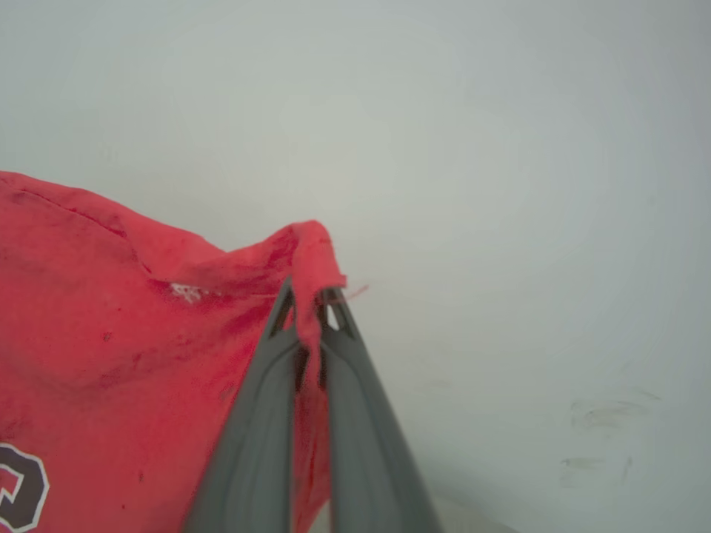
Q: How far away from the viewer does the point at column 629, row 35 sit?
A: 33.3 centimeters or so.
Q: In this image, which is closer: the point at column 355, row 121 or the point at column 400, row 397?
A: That would be the point at column 355, row 121.
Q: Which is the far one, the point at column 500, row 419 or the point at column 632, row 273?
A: the point at column 500, row 419
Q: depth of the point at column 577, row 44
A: About 34.3 centimeters.
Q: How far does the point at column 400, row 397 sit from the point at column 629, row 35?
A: About 47.8 centimeters apart.
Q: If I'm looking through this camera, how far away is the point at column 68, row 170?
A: It's about 50.2 centimeters away.
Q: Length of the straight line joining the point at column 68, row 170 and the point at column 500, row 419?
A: My estimate is 73.3 centimeters.
